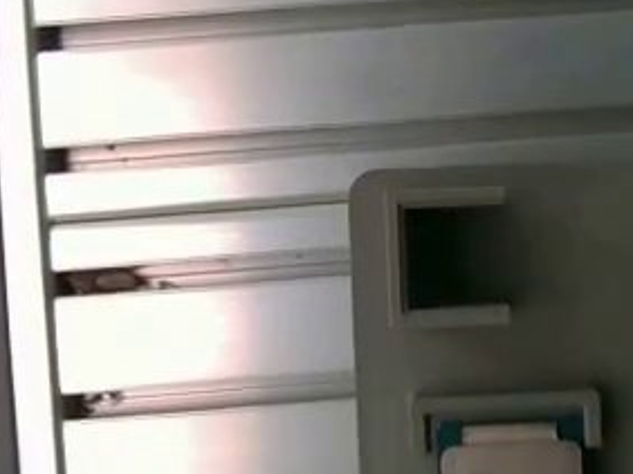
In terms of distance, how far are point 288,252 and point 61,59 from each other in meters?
0.096

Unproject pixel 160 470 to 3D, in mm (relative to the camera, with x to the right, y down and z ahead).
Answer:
(-49, 75, 299)

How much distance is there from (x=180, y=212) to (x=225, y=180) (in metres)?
0.018

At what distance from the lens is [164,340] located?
0.299 m

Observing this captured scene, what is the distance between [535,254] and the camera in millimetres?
274

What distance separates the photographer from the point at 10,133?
0.999 feet

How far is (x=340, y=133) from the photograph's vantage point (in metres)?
0.289

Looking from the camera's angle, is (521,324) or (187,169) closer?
(521,324)

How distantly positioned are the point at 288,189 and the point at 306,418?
74 mm

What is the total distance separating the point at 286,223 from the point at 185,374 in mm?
58

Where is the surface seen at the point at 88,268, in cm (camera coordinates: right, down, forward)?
(-7.2, 1.0, 30.4)

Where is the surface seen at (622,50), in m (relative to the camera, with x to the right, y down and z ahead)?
(0.099, -0.061, 0.275)

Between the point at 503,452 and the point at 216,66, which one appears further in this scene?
the point at 216,66

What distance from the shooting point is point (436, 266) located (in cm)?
27.8

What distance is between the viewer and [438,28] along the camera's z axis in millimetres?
284

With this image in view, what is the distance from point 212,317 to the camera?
0.296 m

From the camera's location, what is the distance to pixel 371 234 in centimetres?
28.1

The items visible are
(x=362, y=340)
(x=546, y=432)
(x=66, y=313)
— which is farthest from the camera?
(x=66, y=313)

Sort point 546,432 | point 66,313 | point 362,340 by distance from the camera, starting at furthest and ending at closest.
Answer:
point 66,313 > point 362,340 > point 546,432

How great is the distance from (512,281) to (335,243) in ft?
0.192

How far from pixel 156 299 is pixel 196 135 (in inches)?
2.13

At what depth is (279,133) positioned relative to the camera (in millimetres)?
292

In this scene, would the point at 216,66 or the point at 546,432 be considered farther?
the point at 216,66
